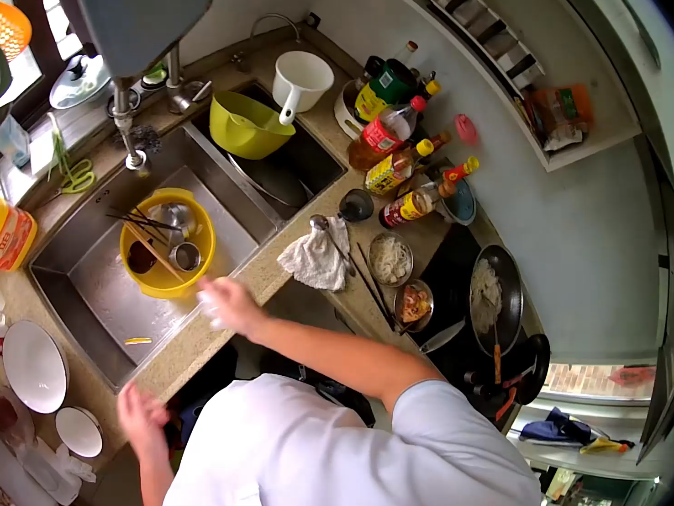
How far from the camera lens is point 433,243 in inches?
32.25

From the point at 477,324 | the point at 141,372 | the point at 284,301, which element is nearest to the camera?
the point at 141,372

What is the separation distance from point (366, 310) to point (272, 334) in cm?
33.9

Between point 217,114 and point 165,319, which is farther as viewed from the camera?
point 165,319

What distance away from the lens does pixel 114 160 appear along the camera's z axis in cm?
47.2

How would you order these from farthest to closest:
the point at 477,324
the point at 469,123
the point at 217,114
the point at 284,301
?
the point at 284,301 > the point at 477,324 > the point at 469,123 > the point at 217,114

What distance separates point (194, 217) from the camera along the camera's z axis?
65.2 centimetres

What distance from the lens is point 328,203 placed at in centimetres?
69.2

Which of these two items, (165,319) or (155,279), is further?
(165,319)

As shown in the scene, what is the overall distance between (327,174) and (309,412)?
769mm

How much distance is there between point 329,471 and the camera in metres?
0.199

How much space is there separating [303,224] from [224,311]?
1.040 ft

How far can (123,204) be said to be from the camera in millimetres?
585

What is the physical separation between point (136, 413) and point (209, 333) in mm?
244

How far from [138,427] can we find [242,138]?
606 millimetres

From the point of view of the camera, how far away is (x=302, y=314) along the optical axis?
118.3cm

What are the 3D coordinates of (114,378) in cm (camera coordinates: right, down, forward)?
(-52.0, 30.4, 46.2)

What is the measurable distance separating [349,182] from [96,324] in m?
0.822

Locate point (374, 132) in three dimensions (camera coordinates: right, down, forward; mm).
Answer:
(91, -274, 598)

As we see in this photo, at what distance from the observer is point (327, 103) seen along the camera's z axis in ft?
2.394

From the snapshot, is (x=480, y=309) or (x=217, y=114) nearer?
(x=217, y=114)

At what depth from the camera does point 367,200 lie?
69.6 centimetres

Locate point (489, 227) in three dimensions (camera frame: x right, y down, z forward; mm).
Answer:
(559, -91, 910)
